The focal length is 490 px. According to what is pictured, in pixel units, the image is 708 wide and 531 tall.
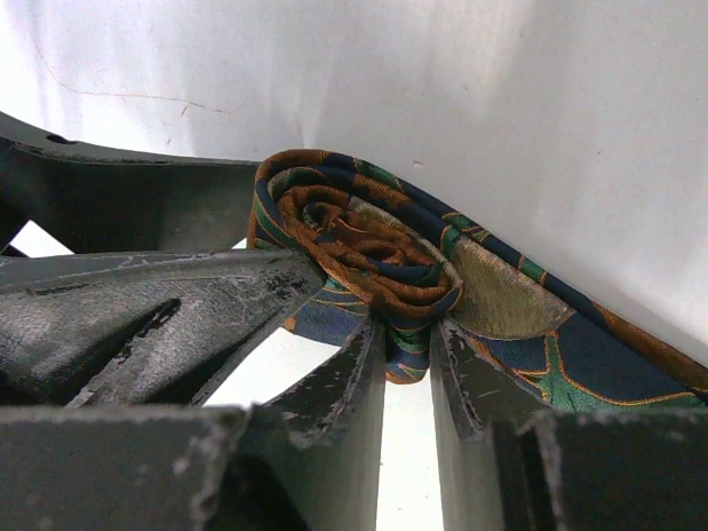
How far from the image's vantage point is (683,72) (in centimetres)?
10.6

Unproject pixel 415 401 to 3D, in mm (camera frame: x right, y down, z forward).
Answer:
(23, 50, 181)

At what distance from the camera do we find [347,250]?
13.7 centimetres

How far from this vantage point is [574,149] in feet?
0.411

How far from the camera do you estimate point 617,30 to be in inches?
4.44

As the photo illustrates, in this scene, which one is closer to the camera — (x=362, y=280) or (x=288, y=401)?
(x=288, y=401)

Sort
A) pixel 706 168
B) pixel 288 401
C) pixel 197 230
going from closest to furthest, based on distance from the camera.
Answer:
pixel 288 401, pixel 706 168, pixel 197 230

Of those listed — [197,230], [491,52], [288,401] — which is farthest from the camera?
[197,230]

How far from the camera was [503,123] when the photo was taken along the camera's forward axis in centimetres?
13.6

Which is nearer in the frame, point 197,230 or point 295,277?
point 295,277

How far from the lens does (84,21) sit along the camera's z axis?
25.7 cm

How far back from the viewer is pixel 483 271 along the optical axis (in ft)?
0.462

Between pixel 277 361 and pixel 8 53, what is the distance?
255 millimetres

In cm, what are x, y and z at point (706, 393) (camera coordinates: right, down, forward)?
(8.8, 3.2, 11.3)

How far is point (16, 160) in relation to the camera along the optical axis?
165mm

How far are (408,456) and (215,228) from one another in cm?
11.4

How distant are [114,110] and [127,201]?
107 millimetres

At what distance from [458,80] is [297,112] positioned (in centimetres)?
6.6

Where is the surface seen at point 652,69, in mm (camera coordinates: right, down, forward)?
(71, -47, 110)

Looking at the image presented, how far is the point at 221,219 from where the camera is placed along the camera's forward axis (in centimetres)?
18.7

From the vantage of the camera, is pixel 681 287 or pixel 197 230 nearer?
pixel 681 287

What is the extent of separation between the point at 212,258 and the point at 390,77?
8.1cm

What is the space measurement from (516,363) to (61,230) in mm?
157
